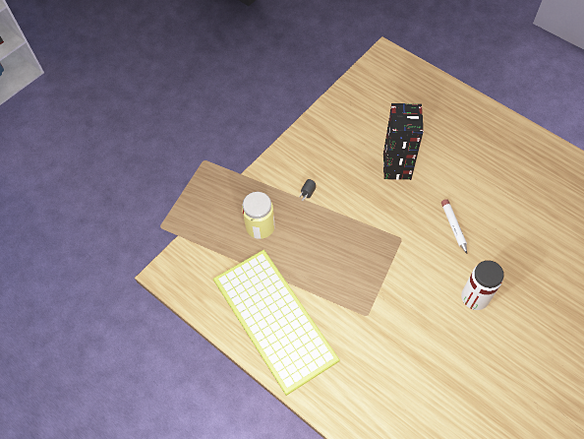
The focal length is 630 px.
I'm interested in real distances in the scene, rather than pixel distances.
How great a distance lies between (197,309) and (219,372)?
912 millimetres

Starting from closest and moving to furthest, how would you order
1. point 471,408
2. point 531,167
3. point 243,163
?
point 471,408, point 531,167, point 243,163

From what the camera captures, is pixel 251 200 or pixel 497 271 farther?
pixel 251 200

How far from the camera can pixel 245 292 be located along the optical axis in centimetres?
134.8

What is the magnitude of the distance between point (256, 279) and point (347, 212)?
0.271 metres

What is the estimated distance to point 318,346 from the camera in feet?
4.221

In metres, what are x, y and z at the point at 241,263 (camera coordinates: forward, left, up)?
(1.386, 0.112, -0.096)

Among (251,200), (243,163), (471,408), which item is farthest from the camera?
(243,163)

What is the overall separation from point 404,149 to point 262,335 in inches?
20.06

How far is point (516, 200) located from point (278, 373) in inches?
27.00

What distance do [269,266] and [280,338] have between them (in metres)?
0.166

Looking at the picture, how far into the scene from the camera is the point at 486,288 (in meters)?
1.232

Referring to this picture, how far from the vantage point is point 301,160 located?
153.3 cm

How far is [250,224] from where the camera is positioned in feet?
4.518

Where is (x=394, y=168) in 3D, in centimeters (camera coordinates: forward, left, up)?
(145.8, -23.8, 11.7)

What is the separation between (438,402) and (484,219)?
1.444 ft

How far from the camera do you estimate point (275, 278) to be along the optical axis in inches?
53.65

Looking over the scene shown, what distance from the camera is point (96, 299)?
234.7cm

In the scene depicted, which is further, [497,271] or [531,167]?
[531,167]

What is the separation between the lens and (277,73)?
2865mm

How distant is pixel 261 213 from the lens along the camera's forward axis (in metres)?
1.341

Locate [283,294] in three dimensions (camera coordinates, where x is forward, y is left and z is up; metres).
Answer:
(1.343, 0.018, -0.161)

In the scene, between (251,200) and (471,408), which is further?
(251,200)
